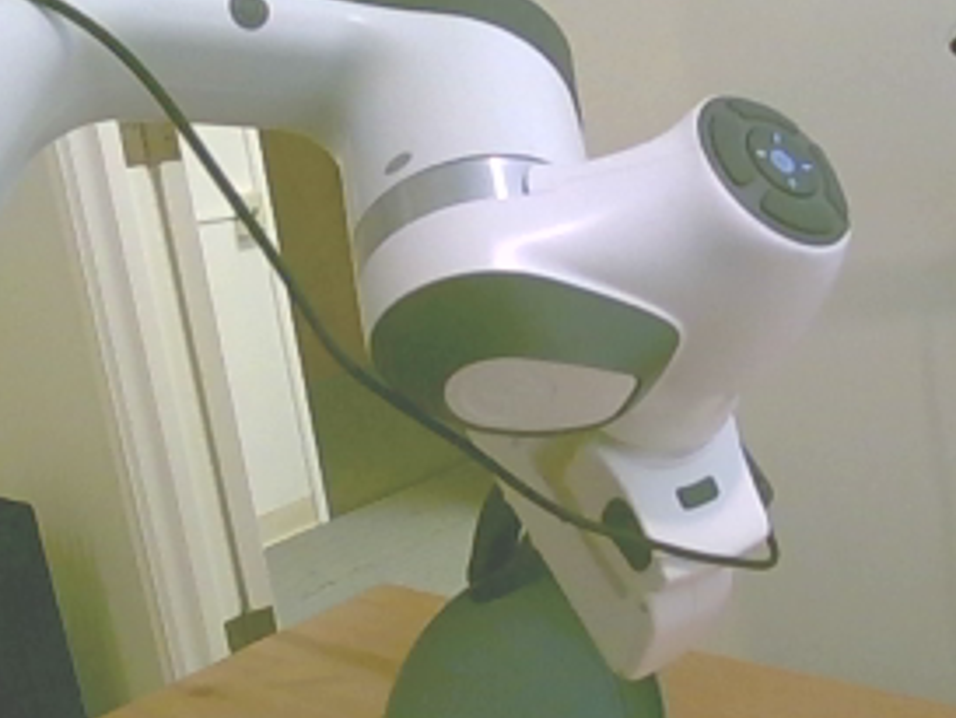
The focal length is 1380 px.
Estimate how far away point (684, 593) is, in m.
0.594
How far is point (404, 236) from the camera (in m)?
0.471
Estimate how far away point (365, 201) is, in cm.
49.5
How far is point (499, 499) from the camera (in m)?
0.695
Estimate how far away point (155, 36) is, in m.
0.469
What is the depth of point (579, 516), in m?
0.632
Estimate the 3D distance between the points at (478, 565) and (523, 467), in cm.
9.9
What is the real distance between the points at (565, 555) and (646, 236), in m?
0.218
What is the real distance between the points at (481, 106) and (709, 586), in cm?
23.4
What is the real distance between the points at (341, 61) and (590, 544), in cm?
24.1
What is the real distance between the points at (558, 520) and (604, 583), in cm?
3.8
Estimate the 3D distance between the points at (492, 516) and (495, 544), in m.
0.016
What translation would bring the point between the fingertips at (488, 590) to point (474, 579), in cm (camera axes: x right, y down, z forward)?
-0.6, -0.7, -1.5
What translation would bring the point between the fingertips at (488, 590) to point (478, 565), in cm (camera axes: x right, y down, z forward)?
-0.4, -1.6, -2.3
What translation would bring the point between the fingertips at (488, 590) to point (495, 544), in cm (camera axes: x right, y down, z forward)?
0.7, -2.9, -4.4
